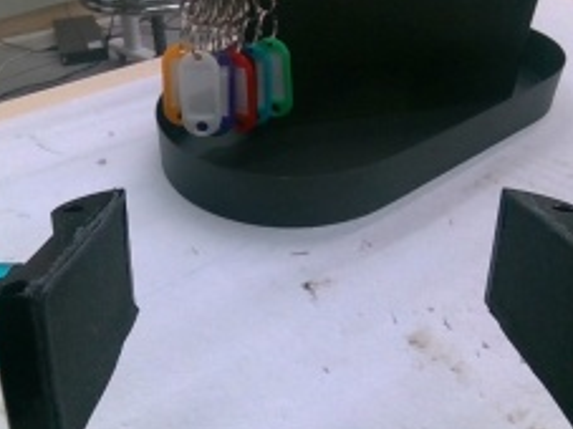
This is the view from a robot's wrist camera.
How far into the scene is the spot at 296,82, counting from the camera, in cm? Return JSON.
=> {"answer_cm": 33.4}
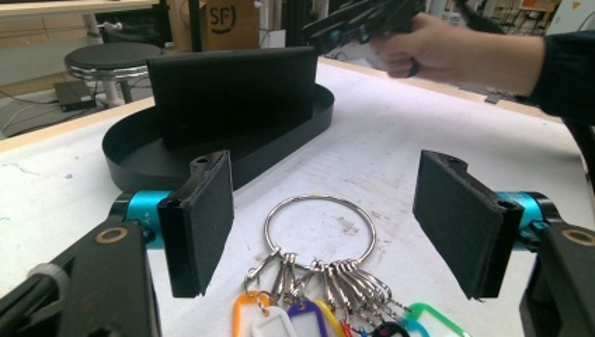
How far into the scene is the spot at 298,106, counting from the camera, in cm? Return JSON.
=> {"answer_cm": 38.8}
